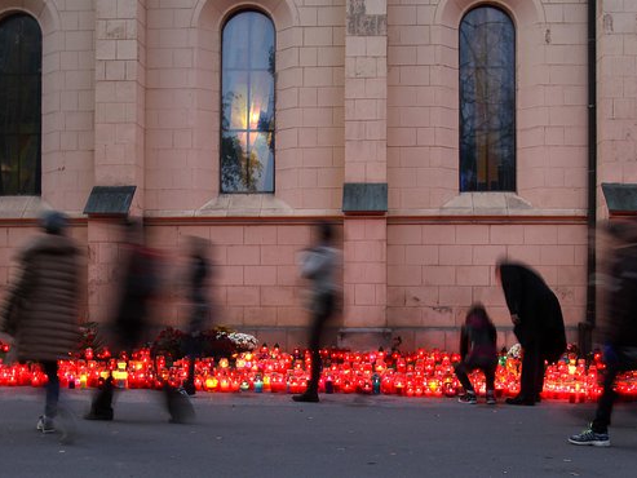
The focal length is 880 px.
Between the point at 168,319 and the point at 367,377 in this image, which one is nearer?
the point at 367,377

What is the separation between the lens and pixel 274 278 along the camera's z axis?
1475 cm

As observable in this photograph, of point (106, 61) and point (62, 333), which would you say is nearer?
point (62, 333)

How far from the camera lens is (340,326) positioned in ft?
46.5

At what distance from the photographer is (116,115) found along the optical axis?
14.4 meters

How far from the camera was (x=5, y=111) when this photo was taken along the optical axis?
52.3 feet

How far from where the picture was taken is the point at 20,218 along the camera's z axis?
15121 millimetres

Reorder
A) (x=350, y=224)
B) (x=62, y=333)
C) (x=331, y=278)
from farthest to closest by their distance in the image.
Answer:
(x=350, y=224) > (x=331, y=278) > (x=62, y=333)

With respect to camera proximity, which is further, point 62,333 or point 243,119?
point 243,119

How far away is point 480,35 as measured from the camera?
15.2 metres

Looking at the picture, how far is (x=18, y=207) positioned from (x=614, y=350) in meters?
11.3

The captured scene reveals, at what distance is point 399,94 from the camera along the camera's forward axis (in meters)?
14.6

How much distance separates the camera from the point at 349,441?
25.0ft

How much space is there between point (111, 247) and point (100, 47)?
326 cm

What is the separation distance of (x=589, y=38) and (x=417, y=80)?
2941mm

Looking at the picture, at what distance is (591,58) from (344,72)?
4113 mm

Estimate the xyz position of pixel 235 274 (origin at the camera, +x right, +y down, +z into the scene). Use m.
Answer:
(-1.39, 0.60, 14.77)

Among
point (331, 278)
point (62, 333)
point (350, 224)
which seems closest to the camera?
point (62, 333)

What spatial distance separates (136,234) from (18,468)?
254 cm

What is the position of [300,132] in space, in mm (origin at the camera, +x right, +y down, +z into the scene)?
(-305, -1802, 14800)

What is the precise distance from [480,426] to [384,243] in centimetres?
583

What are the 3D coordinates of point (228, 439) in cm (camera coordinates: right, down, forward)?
(-78, 174, 761)

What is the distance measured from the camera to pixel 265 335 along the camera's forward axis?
47.7 ft
